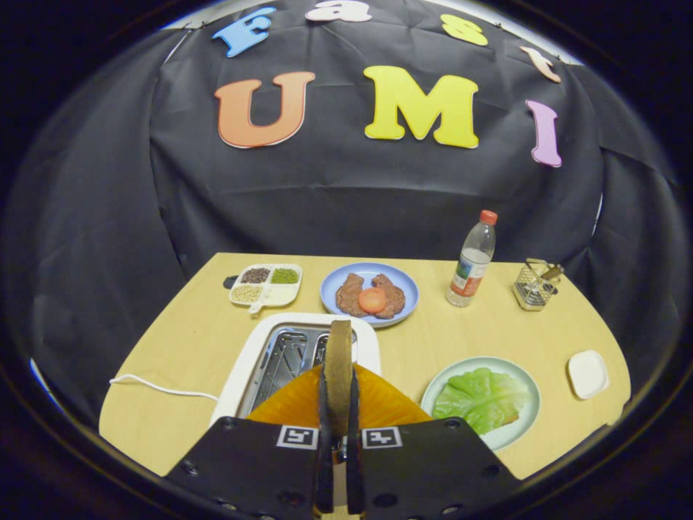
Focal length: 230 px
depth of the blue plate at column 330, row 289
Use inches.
19.8 inches.

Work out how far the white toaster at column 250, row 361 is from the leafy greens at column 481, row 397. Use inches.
12.0 inches.

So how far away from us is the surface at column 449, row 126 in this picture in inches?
21.7 inches.

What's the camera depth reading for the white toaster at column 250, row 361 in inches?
6.2 inches.

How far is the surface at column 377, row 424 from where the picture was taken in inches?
2.7 inches.

